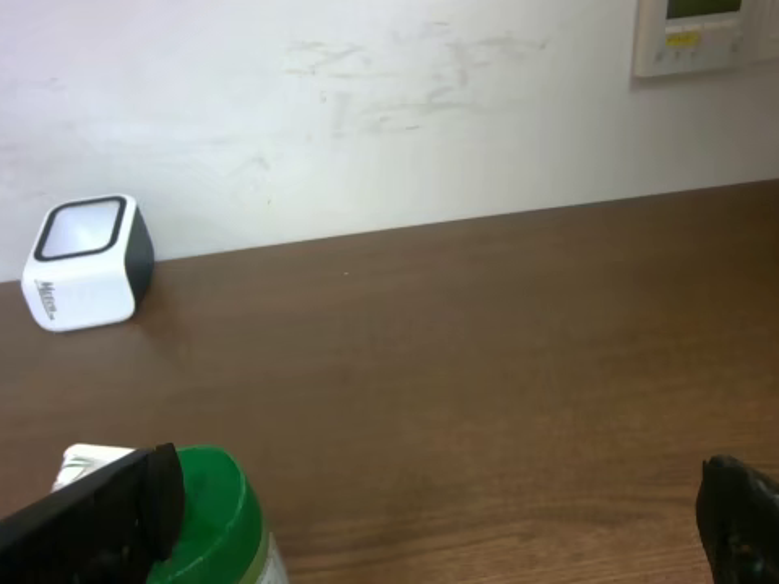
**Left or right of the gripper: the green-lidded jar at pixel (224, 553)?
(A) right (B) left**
(B) left

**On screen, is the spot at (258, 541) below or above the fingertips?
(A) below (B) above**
(A) below

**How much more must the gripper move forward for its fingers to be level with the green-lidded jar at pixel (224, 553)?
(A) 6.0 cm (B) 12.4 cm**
(A) 6.0 cm

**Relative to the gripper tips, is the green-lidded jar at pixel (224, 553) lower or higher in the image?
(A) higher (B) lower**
(B) lower

